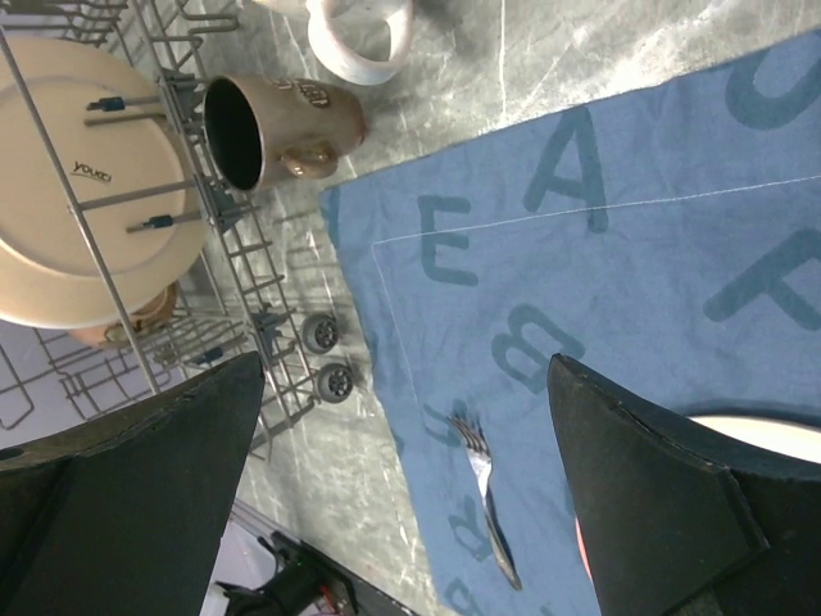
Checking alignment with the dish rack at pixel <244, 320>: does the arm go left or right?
Left
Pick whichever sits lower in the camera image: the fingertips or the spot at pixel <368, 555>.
The spot at pixel <368, 555>
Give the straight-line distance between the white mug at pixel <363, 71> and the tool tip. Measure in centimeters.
15.6cm
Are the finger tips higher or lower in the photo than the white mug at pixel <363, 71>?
Lower
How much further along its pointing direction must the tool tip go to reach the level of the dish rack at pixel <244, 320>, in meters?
0.159m
